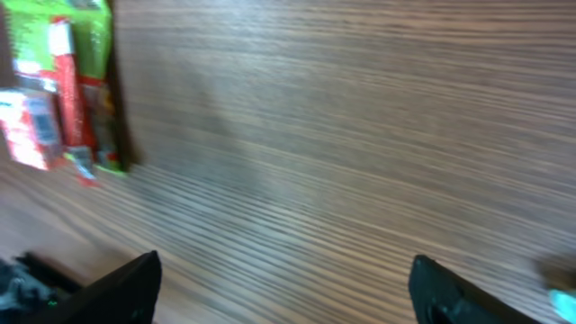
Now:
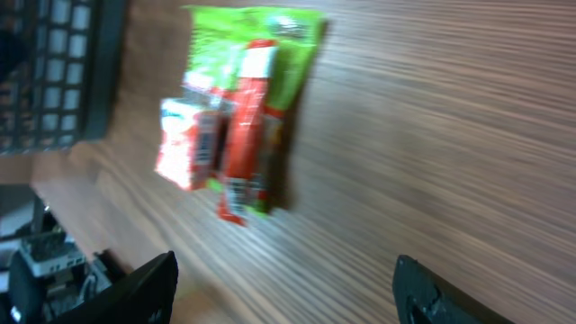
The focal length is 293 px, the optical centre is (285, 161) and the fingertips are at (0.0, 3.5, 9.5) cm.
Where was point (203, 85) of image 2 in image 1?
[32, 69]
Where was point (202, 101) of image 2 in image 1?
[36, 85]
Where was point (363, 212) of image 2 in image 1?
[186, 148]
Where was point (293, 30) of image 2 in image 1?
[85, 1]
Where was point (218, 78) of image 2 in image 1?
[41, 61]
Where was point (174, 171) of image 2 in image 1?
[27, 156]
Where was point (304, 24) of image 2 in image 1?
out of view
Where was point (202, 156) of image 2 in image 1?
[43, 136]
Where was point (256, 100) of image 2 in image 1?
[70, 75]
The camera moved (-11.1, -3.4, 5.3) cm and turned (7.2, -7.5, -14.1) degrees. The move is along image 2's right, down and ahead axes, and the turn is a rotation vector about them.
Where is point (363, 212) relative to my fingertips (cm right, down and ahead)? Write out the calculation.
In image 1: (186, 148)
Lens distortion: small
Without the rotation = (186, 148) rotated by (-7.2, 7.5, 14.1) degrees = (228, 166)
Disparity in x = 228 − 363 = -135 px
Pixels from centre = 228 − 285 = -57 px
Depth = (focal length × move right − pixels from centre × move ahead) / disparity = (293 × (-11.1) − (-57) × 5.3) / (-135) = (-3252.3 − (-302.1)) / (-135) = -2950.2 / (-135) = 21.9 cm
Right of the camera = (x − centre x) × depth / focal length = (363 − 285) × 21.9 / 293 = 5.8 cm
Down from the camera = (y − centre y) × depth / focal length = (212 − 161) × 21.9 / 293 = 3.8 cm
From the fingertips = (right, down, depth) − fingertips = (5.8, 3.8, 21.9) − (0.0, 3.5, 9.5) = (5.8, 0.3, 12.4) cm
Between the fingers? no
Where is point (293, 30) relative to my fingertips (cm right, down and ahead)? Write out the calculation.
In image 1: (85, 1)
Lens distortion: small
Without the rotation = (85, 1) rotated by (-7.2, 7.5, 14.1) degrees = (181, 21)
Disparity in x = 181 − 293 = -112 px
Pixels from centre = 181 − 285 = -104 px
Depth = (focal length × move right − pixels from centre × move ahead) / disparity = (293 × (-11.1) − (-104) × 5.3) / (-112) = (-3252.3 − (-551.2)) / (-112) = -2701.1 / (-112) = 24.1 cm
Right of the camera = (x − centre x) × depth / focal length = (293 − 285) × 24.1 / 293 = 0.7 cm
Down from the camera = (y − centre y) × depth / focal length = (30 − 161) × 24.1 / 293 = -10.8 cm
From the fingertips = (right, down, depth) − fingertips = (0.7, -10.8, 24.1) − (0.0, 3.5, 9.5) = (0.7, -14.3, 14.6) cm
Between the fingers? no
